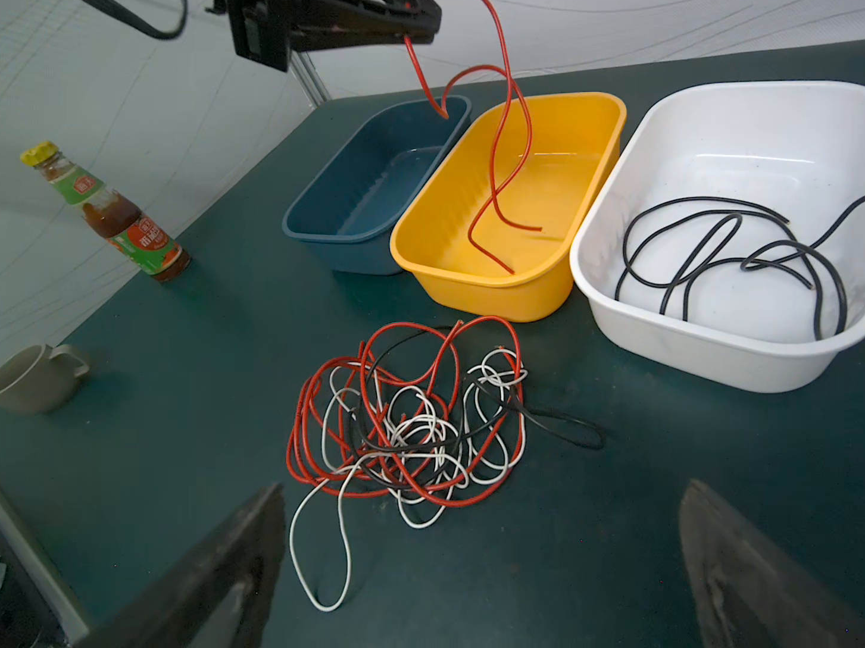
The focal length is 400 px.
does the gripper need to shift left to line up with the white rectangular plastic tub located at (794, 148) -> No.
How far laterally do the gripper fingers have to travel to be aligned with the yellow bin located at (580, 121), in centimeters? Just the number. Use signs: + is right. -> 11.2
How far must you still advance to be level with the white rectangular plastic tub, in centimeters? Just the number. -> 29.6
How far vertically does the yellow bin sit from the gripper's forward line, in the gripper's own frame, in centimeters? Just the number. Use signs: + is up. -> 4.0
